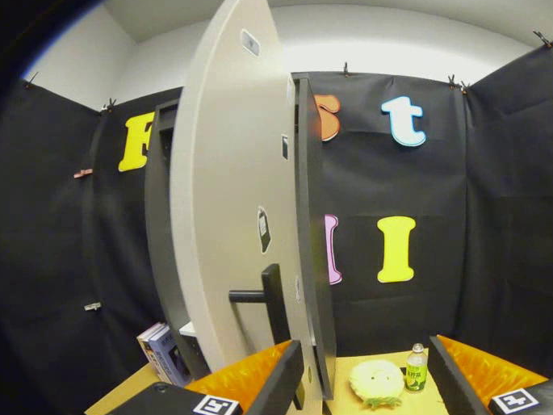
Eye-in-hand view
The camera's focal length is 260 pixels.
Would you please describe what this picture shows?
A gripper with orange fingers faces a partly open pale cabinet door with a black handle, with black cloth and colourful letters on the walls behind and a bottle beside a pale round object on a wooden surface.
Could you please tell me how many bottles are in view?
One bottle
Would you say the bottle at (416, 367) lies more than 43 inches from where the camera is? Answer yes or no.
no
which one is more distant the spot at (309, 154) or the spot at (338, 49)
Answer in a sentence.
Given the spot at (309, 154) and the spot at (338, 49), the farther one from the lens is the spot at (338, 49).
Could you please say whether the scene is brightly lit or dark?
Brightly lit
